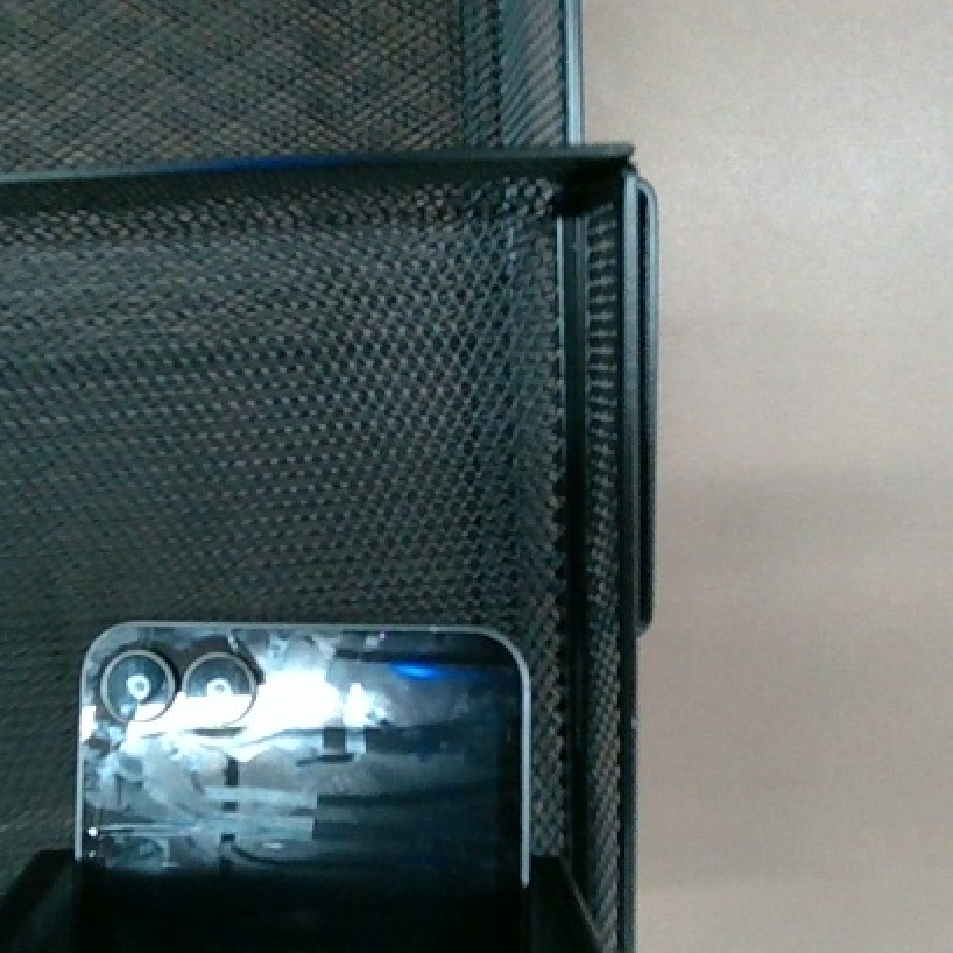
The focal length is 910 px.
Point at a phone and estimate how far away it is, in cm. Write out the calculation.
Location: (306, 844)
Edges: (80, 870), (527, 870)
Apparent span = 527 - 80 = 447 px
Real span ≈ 7.3 cm
Depth = focal length × real span / apparent span = 910 × 7.3 / 447 = 14.9 cm
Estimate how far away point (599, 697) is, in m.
0.180
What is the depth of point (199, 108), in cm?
27.6
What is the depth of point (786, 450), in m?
0.314
